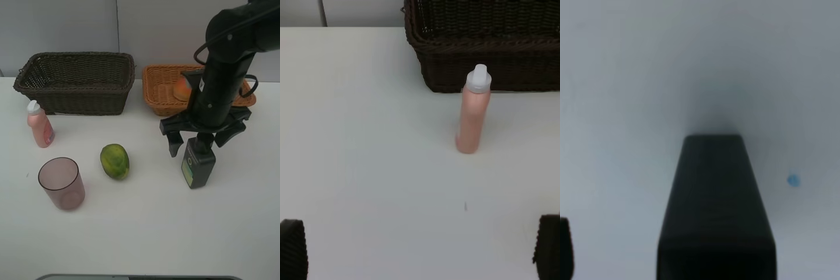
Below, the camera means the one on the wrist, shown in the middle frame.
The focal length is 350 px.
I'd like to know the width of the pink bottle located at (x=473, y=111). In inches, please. I'd say 1.1 in.
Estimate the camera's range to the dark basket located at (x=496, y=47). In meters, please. 0.459 m.
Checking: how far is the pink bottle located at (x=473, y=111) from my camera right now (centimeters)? Estimated at 40.8 cm.
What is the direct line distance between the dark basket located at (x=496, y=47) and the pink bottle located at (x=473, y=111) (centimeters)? approx 10.8 cm
